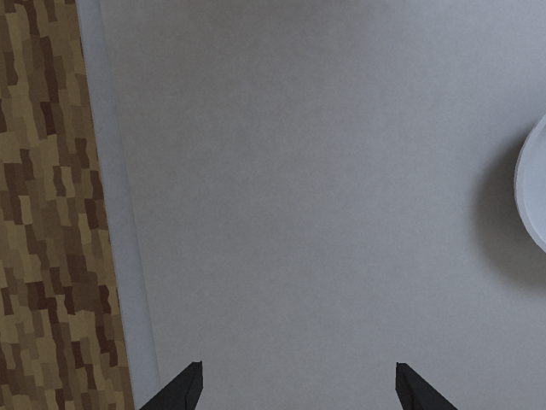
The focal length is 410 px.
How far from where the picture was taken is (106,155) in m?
0.208

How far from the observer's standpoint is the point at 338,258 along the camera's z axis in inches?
8.40

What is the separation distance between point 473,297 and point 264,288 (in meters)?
0.114

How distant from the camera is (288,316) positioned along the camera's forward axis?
219 millimetres

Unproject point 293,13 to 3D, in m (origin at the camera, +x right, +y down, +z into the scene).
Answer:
(0.010, -0.090, 0.192)

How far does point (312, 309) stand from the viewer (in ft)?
0.717

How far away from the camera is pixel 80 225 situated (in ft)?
3.480

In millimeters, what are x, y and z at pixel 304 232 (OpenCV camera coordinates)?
(17, 14, 211)

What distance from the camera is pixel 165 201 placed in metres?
0.209

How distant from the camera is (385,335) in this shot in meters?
0.221

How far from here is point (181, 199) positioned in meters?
0.209

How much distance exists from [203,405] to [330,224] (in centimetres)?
12.4

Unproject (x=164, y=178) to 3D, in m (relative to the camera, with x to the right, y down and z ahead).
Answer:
(-0.054, -0.013, 0.207)

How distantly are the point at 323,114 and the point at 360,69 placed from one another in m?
0.027

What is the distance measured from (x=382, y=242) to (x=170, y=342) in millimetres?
126

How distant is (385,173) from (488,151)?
0.054 metres

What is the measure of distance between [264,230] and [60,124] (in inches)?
38.40

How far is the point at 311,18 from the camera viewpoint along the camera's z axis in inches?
7.59
